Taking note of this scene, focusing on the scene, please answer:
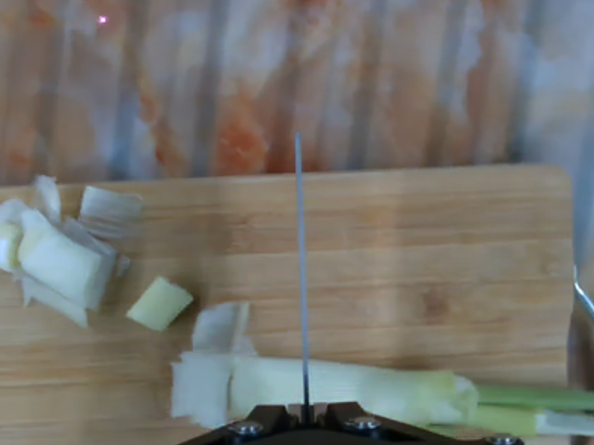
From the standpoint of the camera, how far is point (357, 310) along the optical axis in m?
0.335

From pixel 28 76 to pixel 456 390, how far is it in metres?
0.268

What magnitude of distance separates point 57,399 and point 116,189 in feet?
0.359

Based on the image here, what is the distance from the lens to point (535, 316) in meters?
0.334

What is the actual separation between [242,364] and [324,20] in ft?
0.588

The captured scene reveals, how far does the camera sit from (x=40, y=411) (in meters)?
0.337

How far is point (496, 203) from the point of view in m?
0.333

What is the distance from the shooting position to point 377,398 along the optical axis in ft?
1.074

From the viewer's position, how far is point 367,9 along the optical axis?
347mm

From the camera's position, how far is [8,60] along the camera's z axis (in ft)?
1.144

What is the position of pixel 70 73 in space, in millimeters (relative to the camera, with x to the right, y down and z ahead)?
(-116, -76, 349)

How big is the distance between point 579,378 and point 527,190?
0.106 meters

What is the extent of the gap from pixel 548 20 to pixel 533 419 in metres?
0.204

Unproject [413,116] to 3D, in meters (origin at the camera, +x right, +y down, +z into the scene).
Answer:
(0.061, -0.055, 0.349)

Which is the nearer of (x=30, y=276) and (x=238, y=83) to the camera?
(x=30, y=276)

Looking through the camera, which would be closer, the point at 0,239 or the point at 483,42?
the point at 0,239

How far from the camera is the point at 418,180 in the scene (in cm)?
33.4

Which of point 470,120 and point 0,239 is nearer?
point 0,239

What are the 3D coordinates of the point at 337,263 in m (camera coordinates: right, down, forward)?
(0.020, 0.020, 0.335)

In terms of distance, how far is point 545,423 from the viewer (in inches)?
13.16

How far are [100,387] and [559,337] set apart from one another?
0.760 feet
